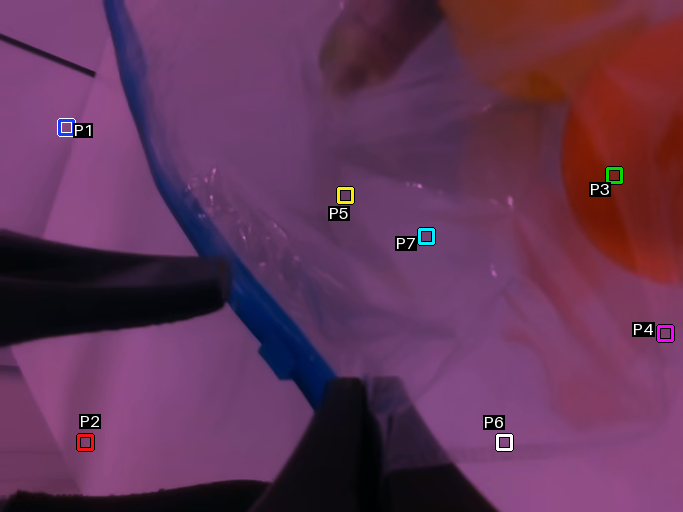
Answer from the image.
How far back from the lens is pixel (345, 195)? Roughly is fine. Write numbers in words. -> thirty-four centimetres
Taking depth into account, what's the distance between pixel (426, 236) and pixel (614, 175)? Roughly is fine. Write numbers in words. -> nine centimetres
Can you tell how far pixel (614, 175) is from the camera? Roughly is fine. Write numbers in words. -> twenty-two centimetres
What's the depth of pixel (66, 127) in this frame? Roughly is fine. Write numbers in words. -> seventy-five centimetres
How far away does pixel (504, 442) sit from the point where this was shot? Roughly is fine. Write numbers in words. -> twenty-five centimetres
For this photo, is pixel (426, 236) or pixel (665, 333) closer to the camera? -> pixel (665, 333)
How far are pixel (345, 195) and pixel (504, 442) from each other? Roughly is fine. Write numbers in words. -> fifteen centimetres
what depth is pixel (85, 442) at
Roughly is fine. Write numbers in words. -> fifty-three centimetres
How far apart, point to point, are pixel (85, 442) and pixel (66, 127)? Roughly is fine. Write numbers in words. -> thirty-nine centimetres
